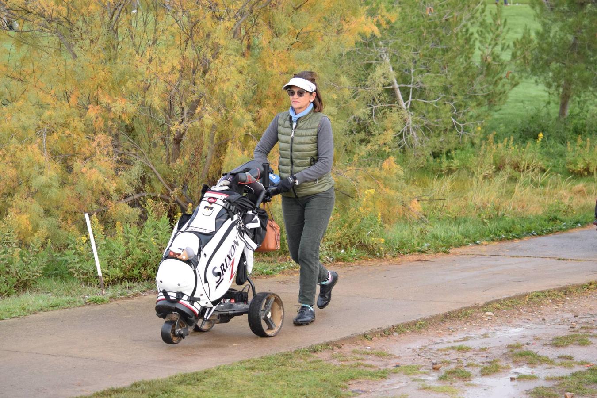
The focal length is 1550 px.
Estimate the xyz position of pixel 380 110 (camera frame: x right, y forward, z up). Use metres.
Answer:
(1.53, 28.86, 1.64)

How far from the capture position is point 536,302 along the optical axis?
48.5ft

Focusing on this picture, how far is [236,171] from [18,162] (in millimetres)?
7207

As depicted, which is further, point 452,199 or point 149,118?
point 452,199

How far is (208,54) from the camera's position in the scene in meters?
19.5

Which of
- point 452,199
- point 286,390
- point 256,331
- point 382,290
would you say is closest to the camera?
point 286,390

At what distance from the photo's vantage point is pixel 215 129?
20.2 m

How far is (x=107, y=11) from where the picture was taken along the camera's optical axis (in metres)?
20.5

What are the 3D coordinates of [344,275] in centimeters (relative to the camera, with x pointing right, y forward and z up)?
(51, 1737, -86)

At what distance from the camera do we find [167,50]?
767 inches

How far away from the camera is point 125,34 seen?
67.3 ft

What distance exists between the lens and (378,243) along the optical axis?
20.0 metres

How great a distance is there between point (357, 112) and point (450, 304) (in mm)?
8658

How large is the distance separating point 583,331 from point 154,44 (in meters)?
9.13

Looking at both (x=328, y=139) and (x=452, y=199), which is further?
(x=452, y=199)

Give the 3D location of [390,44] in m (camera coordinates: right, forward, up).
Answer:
(2.00, 33.94, 3.38)

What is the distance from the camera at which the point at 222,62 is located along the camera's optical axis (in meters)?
19.4

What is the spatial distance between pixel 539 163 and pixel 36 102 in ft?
66.2

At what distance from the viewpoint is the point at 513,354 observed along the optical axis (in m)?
11.1

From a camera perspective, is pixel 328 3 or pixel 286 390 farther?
pixel 328 3

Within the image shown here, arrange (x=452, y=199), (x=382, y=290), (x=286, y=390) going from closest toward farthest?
(x=286, y=390) < (x=382, y=290) < (x=452, y=199)

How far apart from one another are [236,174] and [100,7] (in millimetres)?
9116

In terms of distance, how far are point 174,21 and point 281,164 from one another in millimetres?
7538
